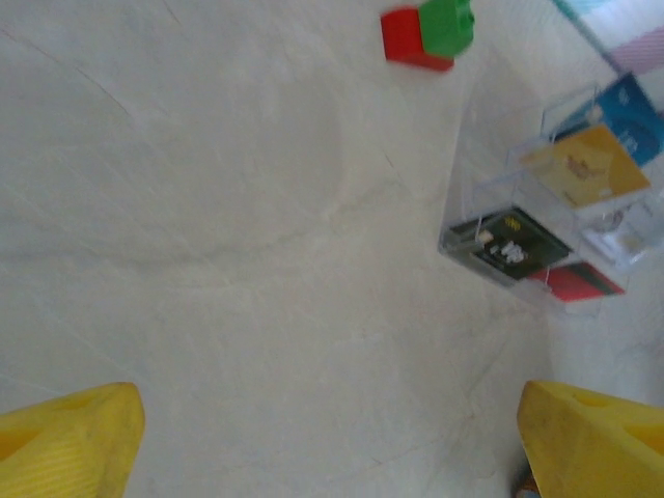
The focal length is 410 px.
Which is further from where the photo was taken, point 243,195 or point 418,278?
point 418,278

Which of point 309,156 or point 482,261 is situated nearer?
point 309,156

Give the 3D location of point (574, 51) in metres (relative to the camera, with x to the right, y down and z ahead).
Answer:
(0.283, -0.227, 0.460)

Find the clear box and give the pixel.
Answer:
(519, 197)

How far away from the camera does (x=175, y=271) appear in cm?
18.8

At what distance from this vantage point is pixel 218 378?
0.645 feet

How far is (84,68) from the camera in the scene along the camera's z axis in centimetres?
17.1

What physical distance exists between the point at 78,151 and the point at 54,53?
4.1 cm

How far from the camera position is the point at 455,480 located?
293 mm

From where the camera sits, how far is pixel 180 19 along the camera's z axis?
19.7 centimetres

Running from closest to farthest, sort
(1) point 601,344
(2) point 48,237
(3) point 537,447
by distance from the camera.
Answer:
(3) point 537,447 → (2) point 48,237 → (1) point 601,344

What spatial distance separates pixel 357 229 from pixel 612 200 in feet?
0.674

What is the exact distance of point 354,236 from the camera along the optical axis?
0.827ft

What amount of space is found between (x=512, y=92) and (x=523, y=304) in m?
0.194

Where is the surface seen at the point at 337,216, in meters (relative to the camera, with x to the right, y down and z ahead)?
(0.007, -0.020, 0.245)

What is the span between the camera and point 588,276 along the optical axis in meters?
0.346

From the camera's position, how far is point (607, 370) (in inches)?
17.92

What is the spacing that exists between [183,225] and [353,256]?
0.340ft
